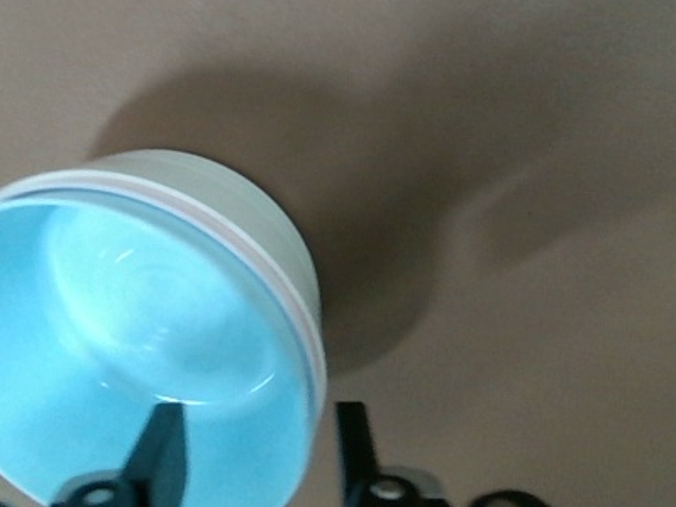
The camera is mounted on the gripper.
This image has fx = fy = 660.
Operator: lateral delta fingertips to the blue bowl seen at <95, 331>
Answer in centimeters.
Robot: Something like 5.4cm to the left.
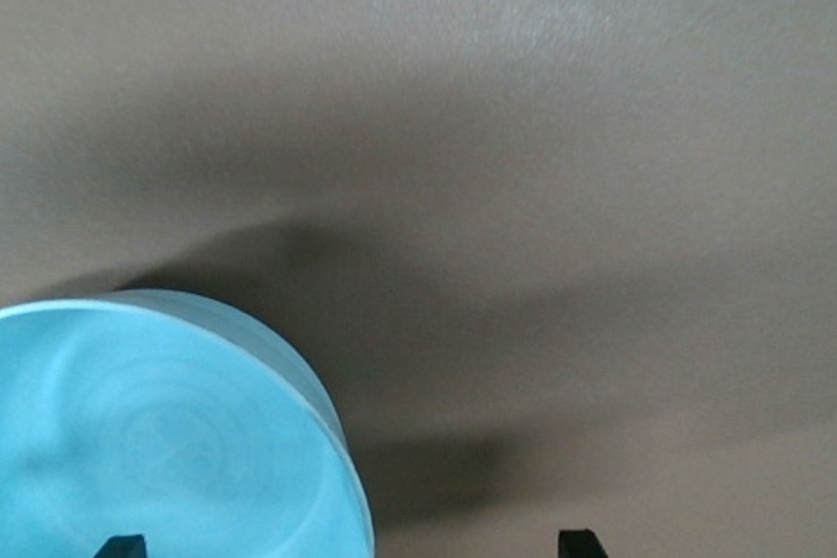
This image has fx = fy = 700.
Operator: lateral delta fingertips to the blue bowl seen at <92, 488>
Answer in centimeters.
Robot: Something like 8.0cm to the left.
